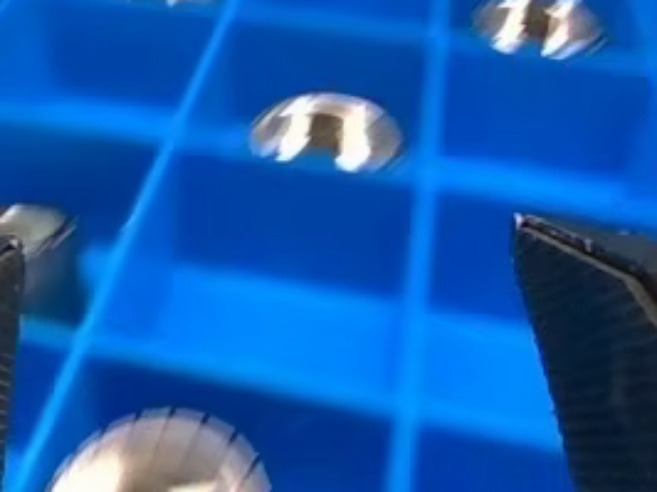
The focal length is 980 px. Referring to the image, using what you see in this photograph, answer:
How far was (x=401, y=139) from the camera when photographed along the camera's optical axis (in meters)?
0.232

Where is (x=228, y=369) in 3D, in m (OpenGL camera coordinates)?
(-0.016, -0.019, -0.157)

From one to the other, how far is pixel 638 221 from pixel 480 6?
3.28 inches

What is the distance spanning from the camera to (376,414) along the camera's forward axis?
0.153 metres

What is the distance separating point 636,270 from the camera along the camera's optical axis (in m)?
0.088

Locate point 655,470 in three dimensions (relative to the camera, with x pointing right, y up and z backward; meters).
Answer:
(0.025, -0.017, -0.083)

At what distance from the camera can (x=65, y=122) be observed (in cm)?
19.7

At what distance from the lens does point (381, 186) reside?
20.0 centimetres

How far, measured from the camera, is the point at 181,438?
0.478 ft

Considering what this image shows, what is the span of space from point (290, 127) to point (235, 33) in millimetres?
29

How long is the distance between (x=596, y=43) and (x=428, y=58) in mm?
54

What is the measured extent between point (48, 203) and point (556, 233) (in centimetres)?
13.5

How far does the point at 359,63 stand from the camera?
23.3 cm

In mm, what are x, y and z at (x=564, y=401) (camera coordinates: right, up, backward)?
(22, -15, -100)

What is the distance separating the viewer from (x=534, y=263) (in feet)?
0.347

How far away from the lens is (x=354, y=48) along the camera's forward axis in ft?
0.759
